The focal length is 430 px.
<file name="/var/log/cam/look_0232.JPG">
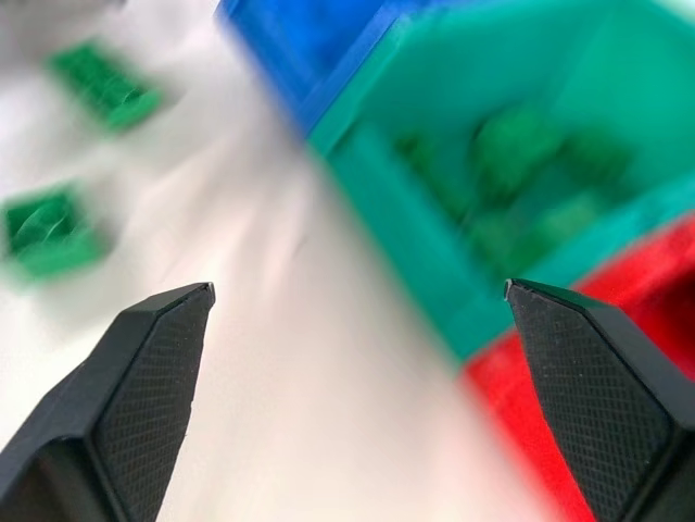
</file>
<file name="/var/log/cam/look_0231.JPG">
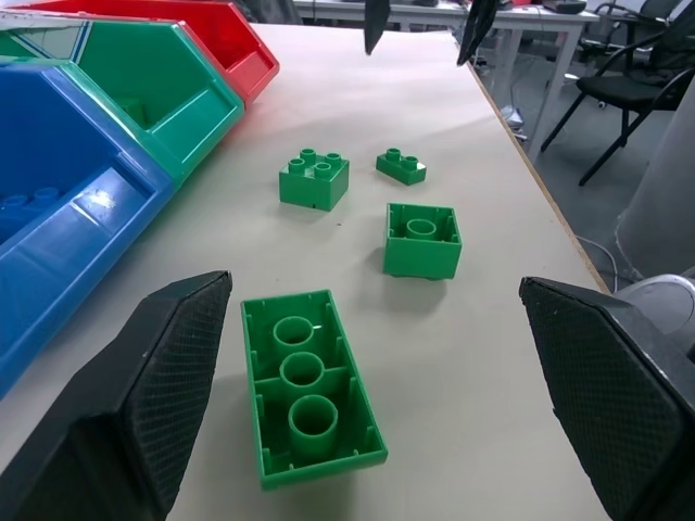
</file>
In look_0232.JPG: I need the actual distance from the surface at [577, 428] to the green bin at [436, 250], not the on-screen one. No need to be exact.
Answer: 0.09 m.
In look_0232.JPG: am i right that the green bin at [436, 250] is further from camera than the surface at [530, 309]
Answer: Yes.
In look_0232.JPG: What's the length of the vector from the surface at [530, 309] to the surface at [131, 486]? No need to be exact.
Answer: 0.08 m.
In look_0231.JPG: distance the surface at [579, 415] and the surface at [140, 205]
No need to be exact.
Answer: 0.16 m.
